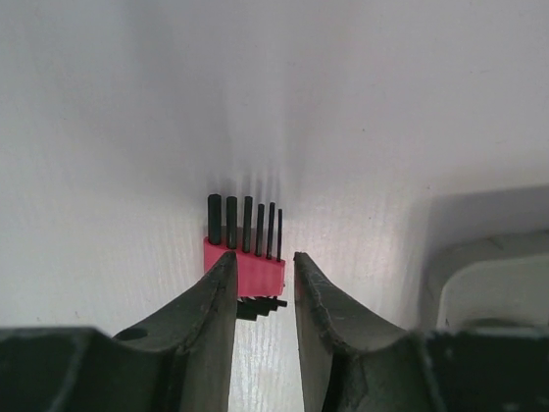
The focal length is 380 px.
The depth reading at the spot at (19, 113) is fourteen centimetres.
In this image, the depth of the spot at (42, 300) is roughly seventeen centimetres.
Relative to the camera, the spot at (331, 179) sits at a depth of sixteen centimetres.
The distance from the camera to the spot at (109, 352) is four centimetres.
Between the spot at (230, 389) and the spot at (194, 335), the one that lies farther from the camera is the spot at (230, 389).
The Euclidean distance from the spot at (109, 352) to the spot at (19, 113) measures thirteen centimetres.
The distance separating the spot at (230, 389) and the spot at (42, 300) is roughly eleven centimetres.
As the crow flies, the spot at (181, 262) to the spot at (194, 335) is ten centimetres.
